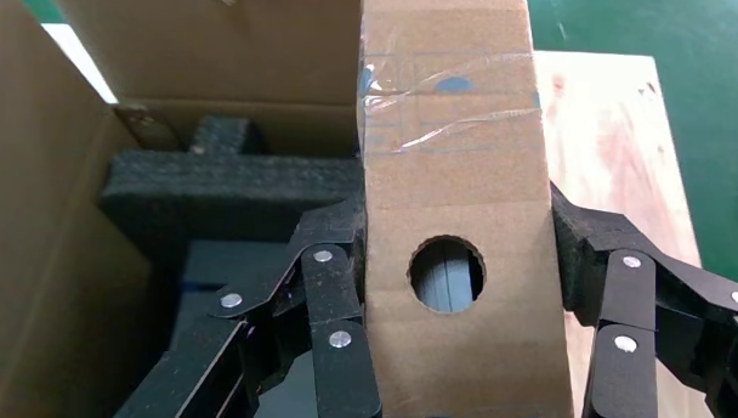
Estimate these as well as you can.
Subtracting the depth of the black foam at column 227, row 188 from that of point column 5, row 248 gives -7.7cm.
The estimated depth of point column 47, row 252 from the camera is 38.9cm.
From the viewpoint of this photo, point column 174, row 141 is 49.1cm away.
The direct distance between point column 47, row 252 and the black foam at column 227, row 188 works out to 12.6cm.
